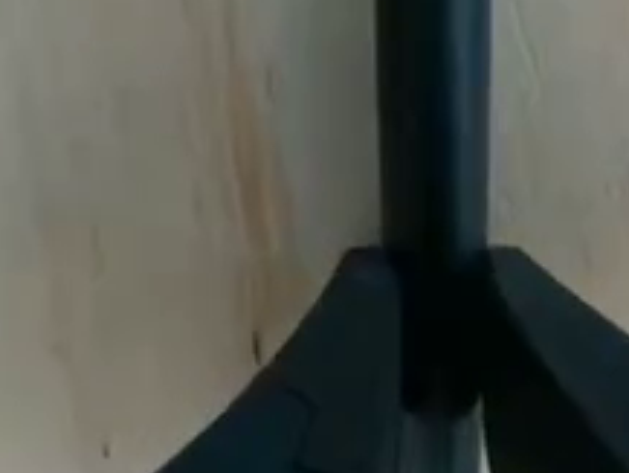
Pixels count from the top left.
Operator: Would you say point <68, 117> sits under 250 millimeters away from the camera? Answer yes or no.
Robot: Yes
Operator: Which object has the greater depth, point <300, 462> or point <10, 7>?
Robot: Point <10, 7>
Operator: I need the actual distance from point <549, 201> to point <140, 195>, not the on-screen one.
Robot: 45 millimeters
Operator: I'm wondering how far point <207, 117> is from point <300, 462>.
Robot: 49 millimeters
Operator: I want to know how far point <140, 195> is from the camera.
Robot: 104 millimeters
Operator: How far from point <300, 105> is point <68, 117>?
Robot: 25 millimeters
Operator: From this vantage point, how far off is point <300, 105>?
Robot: 101 millimeters
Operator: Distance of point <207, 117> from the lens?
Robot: 102 millimeters
